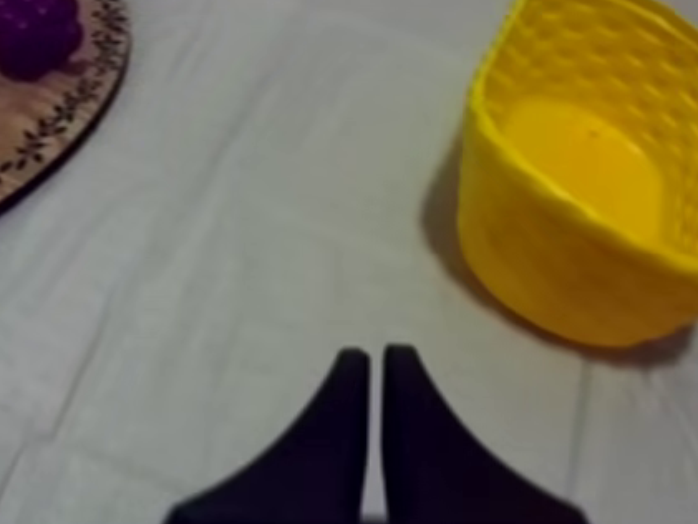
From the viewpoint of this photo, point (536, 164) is 39.1cm away.
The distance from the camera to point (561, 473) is 29.0cm.
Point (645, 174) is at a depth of 40.9cm.
